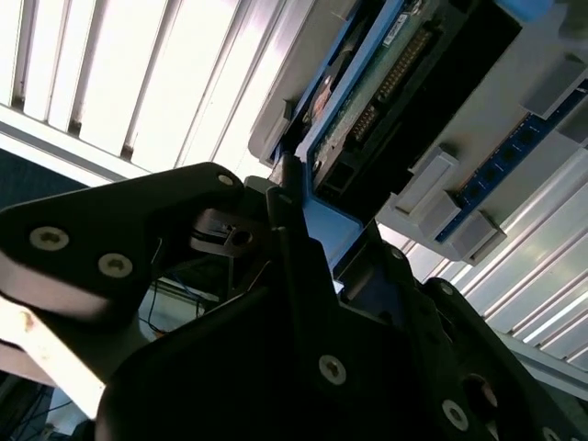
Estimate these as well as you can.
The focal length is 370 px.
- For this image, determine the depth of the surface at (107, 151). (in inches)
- 10.9 in
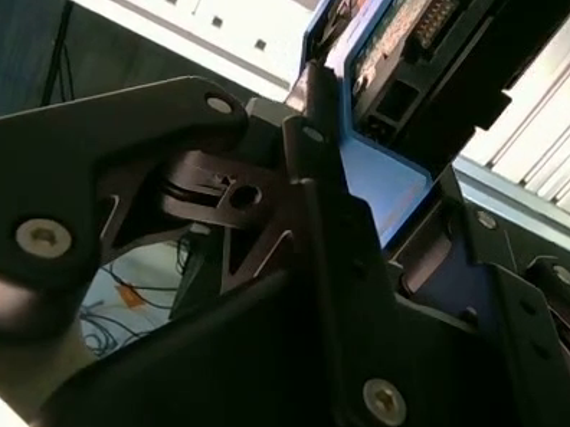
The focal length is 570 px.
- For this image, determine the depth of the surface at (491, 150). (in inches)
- 20.0 in
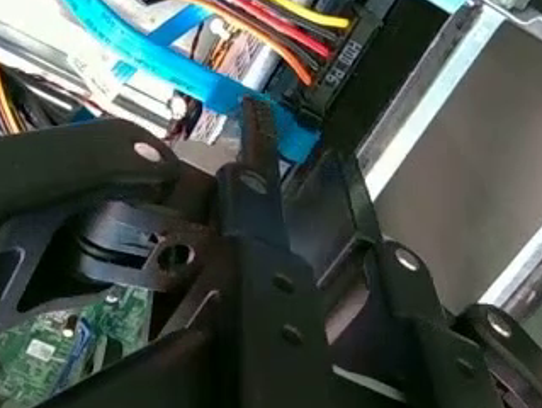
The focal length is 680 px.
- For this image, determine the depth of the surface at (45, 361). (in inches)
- 14.3 in
